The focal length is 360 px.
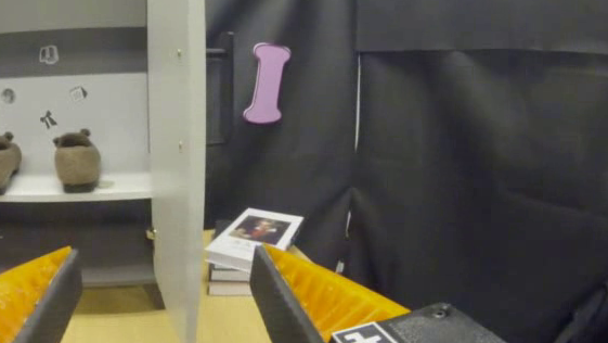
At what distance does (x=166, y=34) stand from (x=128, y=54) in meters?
0.44

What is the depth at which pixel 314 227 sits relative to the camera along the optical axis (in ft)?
4.68

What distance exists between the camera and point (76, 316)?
0.55 metres

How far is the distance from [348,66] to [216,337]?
109.0 cm

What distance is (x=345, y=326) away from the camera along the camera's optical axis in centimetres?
10.3

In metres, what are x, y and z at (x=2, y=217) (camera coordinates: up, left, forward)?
(-0.162, 0.683, 0.587)

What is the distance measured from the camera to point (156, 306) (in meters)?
0.65

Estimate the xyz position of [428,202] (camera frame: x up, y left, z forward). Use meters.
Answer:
(-0.128, -0.435, 1.132)

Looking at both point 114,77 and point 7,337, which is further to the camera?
point 114,77

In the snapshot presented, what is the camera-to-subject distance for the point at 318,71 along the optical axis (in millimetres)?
1205

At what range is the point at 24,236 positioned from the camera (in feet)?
1.88

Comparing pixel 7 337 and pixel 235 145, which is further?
pixel 235 145

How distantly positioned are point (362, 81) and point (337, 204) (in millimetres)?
550

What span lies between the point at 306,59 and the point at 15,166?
1.00 metres

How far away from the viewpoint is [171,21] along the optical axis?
1.012ft

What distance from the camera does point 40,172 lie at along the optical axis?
527 mm

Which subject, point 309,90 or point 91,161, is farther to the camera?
point 309,90
